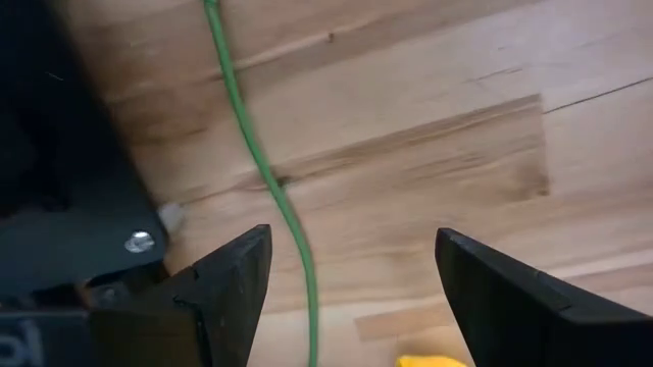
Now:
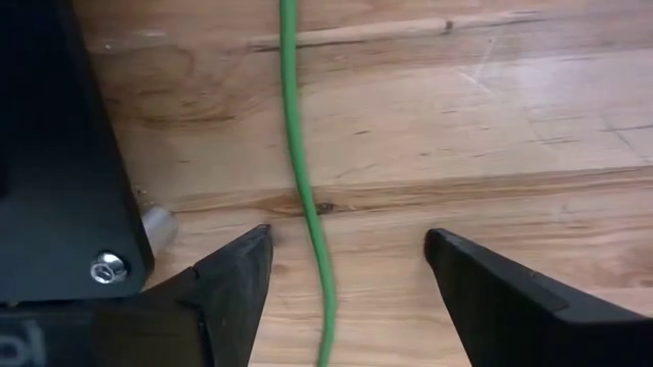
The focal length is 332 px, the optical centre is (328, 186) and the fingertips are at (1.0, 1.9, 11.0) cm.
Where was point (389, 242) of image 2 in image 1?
[338, 197]
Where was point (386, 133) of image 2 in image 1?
[311, 116]
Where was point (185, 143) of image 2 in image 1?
[178, 153]
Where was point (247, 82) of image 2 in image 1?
[210, 102]
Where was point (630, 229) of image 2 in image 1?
[510, 153]
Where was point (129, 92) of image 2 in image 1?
[135, 126]
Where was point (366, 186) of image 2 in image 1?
[310, 157]
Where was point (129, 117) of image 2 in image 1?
[138, 143]
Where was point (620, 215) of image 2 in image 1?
[500, 143]
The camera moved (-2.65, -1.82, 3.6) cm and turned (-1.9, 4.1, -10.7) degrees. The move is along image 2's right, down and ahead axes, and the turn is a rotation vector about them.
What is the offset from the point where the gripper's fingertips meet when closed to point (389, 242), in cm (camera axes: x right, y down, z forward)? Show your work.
In image 1: (338, 197)
Lens distortion: small
With the camera's turn undone = (338, 197) rotated by (1.9, -4.1, 10.7) degrees = (313, 186)
Parallax in x = 313 - 389 = -76 px
Pixels from centre = 313 - 328 = -15 px
Depth = (focal length * move right - pixels from centre * move ahead) / parallax = (332 * (-2.65) - (-15) * 3.6) / (-76) = (-879.8 - (-54)) / (-76) = -825.8 / (-76) = 10.9 cm
Right of the camera = (x - centre x) * depth / focal length = (389 - 328) * 10.9 / 332 = 2.0 cm
Down from the camera = (y - centre y) * depth / focal length = (242 - 186) * 10.9 / 332 = 1.8 cm
From the fingertips = (right, down, depth) - fingertips = (2.0, 1.8, 10.9) - (1.0, 1.9, 11.0) = (1.0, -0.1, -0.1) cm
Would closing now pinch that exact spot? yes
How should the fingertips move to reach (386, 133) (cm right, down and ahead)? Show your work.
In image 1: (311, 116)
Lens distortion: small
With the camera's turn undone = (311, 116) rotated by (1.9, -4.1, 10.7) degrees = (302, 100)
Parallax in x = 302 - 386 = -84 px
Pixels from centre = 302 - 328 = -26 px
Depth = (focal length * move right - pixels from centre * move ahead) / parallax = (332 * (-2.65) - (-26) * 3.6) / (-84) = (-879.8 - (-93.6)) / (-84) = -786.2 / (-84) = 9.4 cm
Right of the camera = (x - centre x) * depth / focal length = (386 - 328) * 9.4 / 332 = 1.6 cm
Down from the camera = (y - centre y) * depth / focal length = (133 - 186) * 9.4 / 332 = -1.5 cm
From the fingertips = (right, down, depth) - fingertips = (1.6, -1.5, 9.4) - (1.0, 1.9, 11.0) = (0.6, -3.4, -1.6) cm
Would closing now pinch that exact spot? no
